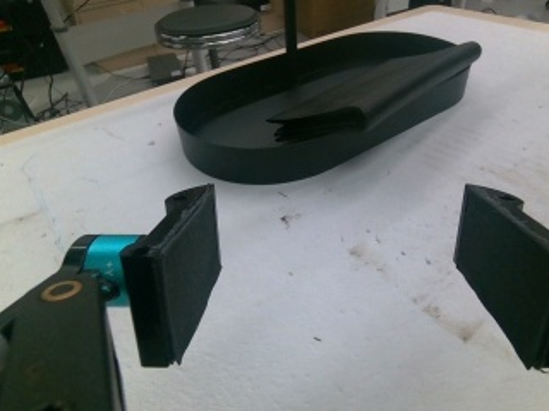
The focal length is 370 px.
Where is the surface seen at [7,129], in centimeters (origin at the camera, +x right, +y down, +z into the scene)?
(-94.8, -27.3, 139.5)

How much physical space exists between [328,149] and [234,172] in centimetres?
6.7

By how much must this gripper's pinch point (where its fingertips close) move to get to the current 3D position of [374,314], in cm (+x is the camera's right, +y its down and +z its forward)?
(2.8, 4.6, 6.4)

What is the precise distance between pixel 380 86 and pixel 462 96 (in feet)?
0.446

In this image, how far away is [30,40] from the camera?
2192 mm

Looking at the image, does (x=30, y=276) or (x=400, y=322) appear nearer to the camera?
(x=400, y=322)

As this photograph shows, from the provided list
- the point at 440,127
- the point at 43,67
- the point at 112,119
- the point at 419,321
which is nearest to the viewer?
the point at 419,321

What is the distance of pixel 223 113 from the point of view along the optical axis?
1.150 feet

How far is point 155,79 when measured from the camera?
209.3 cm

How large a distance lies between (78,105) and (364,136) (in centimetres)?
191.0

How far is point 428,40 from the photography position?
390 mm

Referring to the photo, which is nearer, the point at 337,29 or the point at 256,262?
the point at 256,262

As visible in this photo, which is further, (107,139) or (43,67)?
(43,67)

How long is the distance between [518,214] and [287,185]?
185 mm

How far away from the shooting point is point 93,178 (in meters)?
0.290

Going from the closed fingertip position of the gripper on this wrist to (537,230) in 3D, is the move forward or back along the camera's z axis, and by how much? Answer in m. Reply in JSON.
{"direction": "back", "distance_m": 0.036}

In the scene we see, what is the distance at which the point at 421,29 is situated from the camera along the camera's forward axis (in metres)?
0.510

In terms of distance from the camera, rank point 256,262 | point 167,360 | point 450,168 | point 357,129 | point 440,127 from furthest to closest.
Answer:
1. point 440,127
2. point 450,168
3. point 357,129
4. point 256,262
5. point 167,360

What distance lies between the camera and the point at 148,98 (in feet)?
1.322

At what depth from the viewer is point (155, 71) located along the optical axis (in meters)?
2.138

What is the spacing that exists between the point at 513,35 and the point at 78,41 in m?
1.644

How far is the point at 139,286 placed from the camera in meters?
0.074

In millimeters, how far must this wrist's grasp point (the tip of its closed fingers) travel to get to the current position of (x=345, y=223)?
116

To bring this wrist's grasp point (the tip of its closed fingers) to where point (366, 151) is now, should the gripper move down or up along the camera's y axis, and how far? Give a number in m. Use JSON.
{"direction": "up", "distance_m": 0.048}

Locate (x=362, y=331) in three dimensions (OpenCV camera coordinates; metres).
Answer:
(0.041, 0.058, 0.169)

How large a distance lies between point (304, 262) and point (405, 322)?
0.201 ft

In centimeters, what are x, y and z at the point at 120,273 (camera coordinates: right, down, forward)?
(-3.1, 1.4, 7.9)
